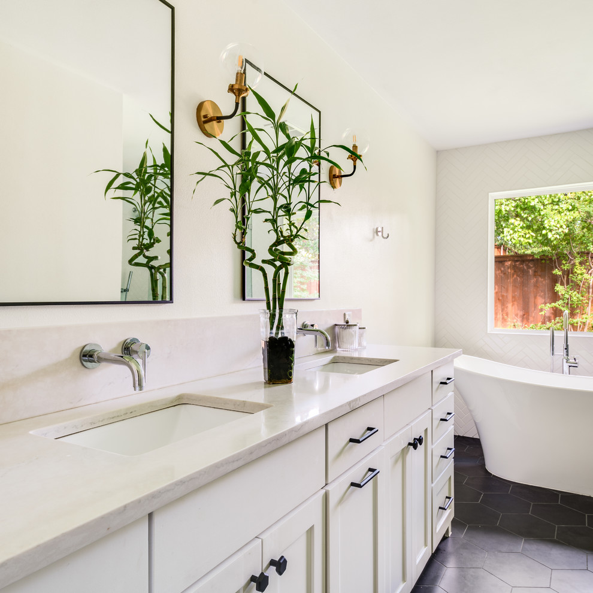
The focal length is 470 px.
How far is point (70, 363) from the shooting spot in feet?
3.74

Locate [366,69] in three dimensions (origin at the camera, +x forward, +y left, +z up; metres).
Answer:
(2.68, -0.40, 1.30)

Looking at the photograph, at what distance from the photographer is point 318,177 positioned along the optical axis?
7.37 feet

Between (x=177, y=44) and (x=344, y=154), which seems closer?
(x=177, y=44)

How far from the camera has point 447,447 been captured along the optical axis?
2.16 m

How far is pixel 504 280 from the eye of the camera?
3947 millimetres

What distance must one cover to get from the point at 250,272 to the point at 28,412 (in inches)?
37.4

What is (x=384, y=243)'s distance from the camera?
3.06m

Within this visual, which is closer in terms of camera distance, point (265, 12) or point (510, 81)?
point (265, 12)

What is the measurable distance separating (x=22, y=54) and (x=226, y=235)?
0.81 metres

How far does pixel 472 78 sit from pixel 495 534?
2.51m

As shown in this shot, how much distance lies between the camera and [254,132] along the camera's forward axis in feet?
4.37

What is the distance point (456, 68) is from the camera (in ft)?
8.73

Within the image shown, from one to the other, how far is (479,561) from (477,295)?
2.35 m

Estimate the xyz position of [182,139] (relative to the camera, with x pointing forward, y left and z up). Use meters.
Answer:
(1.54, 0.37, 0.51)

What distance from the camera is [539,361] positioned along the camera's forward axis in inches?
146

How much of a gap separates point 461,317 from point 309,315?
2.30 meters

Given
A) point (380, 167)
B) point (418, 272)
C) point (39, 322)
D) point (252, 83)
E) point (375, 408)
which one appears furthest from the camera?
point (418, 272)

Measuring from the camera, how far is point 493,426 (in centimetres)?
304

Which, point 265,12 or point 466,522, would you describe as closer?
point 265,12

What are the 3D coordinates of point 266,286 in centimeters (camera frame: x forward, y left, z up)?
(151, 10, 3)

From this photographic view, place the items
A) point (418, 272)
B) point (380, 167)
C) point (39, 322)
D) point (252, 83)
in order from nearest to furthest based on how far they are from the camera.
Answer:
point (39, 322), point (252, 83), point (380, 167), point (418, 272)

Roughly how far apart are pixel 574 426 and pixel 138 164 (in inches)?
106
